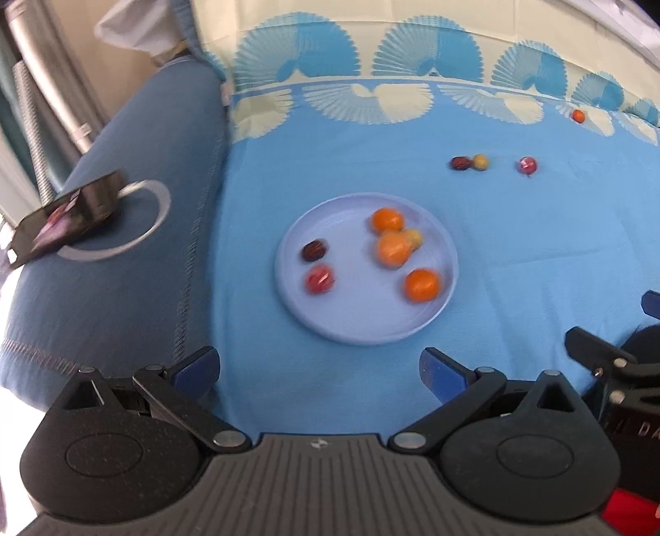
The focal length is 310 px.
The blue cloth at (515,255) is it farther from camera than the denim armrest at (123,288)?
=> yes
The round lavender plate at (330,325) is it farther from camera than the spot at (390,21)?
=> no
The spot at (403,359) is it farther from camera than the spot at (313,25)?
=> no
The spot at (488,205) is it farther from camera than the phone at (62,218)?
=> yes
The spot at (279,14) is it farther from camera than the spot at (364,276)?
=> yes
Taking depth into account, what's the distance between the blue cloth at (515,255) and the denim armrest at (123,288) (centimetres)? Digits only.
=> 43.9
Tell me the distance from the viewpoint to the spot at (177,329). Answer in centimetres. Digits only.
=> 27.7
